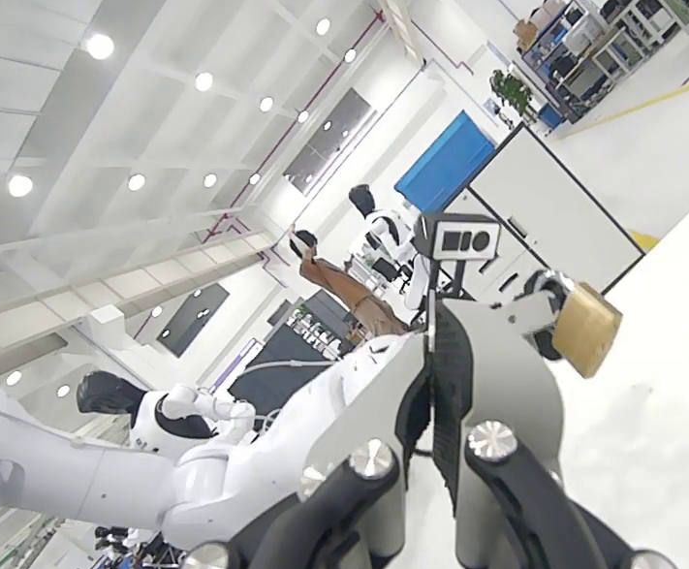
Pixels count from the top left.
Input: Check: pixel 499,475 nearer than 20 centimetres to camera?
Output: yes
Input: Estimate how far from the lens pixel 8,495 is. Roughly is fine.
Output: approx. 47 centimetres
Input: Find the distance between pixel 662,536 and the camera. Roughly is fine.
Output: approx. 25 centimetres
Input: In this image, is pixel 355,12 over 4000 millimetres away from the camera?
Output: yes
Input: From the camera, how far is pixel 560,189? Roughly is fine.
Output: approx. 191 centimetres
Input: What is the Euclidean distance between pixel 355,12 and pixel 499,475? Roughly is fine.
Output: approx. 648 centimetres
